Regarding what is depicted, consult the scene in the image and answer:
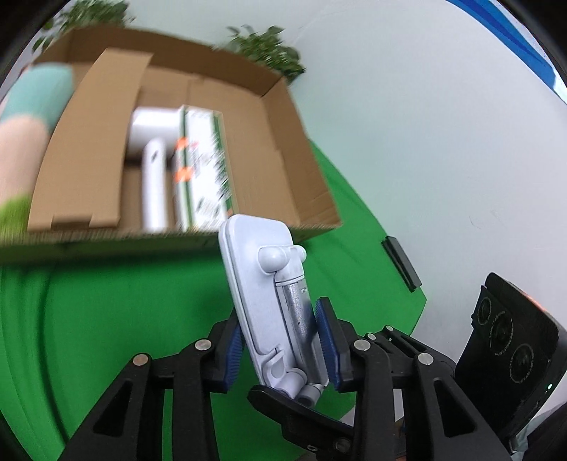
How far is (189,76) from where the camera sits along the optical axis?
28.1 cm

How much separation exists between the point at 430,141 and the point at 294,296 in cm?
69.0

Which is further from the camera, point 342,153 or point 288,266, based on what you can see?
point 342,153

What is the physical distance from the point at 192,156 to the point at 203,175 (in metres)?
0.026

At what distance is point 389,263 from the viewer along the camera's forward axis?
513 millimetres

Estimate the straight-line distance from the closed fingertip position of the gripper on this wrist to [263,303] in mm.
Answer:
32

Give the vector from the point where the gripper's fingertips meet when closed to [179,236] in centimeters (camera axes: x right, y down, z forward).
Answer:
(-7.9, -4.1, 2.2)

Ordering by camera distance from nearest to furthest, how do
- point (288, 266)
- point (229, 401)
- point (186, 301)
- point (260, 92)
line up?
1. point (288, 266)
2. point (229, 401)
3. point (186, 301)
4. point (260, 92)

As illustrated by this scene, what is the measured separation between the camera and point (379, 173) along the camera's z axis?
2.100 ft

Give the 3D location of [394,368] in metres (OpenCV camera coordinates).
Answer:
(0.043, 0.048, 0.066)

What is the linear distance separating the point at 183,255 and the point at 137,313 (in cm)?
8.0

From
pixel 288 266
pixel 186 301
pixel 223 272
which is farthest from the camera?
pixel 223 272

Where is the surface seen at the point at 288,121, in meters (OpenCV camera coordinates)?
(0.011, -0.224, 0.349)

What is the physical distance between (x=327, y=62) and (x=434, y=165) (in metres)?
0.664

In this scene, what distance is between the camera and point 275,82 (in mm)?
363

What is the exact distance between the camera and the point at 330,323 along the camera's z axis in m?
0.093

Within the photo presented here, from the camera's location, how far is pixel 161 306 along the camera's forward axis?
16.8cm

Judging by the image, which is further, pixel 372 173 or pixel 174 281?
pixel 372 173

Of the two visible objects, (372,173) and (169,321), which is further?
(372,173)

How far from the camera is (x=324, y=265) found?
341 millimetres

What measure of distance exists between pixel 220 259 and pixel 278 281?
142 mm

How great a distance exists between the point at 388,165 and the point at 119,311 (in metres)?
0.748

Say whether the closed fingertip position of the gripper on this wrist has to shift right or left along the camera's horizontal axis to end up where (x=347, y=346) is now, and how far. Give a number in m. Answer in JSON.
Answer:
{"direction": "right", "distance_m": 0.026}

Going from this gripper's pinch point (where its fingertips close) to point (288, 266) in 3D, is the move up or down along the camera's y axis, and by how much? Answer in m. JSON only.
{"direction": "up", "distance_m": 0.024}

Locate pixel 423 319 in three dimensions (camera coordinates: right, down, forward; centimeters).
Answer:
(45.1, 23.9, 56.3)

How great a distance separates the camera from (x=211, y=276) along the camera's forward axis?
0.714ft

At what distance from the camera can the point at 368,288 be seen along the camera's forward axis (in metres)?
0.382
